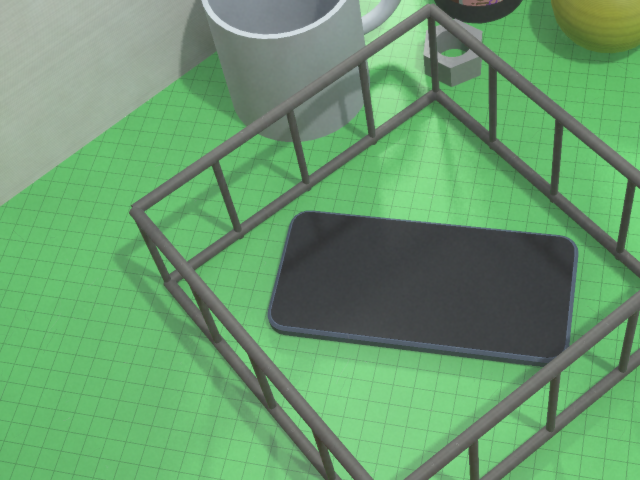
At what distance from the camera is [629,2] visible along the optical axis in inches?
24.20

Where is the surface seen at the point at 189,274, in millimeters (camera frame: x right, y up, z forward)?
(-59, -16, 528)

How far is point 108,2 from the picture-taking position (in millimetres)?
617

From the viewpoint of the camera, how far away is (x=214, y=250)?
2.021 ft

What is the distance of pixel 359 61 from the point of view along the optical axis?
1.919 ft

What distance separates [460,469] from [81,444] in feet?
0.61

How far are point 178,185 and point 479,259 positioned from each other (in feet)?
0.52

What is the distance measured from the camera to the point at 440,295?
0.58 meters

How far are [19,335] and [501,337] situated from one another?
9.89 inches

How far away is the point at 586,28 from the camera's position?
24.73 inches

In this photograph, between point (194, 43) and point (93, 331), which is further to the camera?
point (194, 43)

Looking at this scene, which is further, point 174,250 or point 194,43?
point 194,43

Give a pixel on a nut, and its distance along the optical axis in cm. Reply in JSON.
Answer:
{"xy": [457, 65], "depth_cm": 64.9}

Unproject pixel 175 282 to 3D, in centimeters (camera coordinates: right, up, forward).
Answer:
(-7.6, -2.2, 60.9)

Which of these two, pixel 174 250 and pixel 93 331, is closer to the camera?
pixel 174 250

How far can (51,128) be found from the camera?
2.122 feet

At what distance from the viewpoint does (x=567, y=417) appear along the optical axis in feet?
1.77

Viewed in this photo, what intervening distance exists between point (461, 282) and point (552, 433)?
0.09 meters
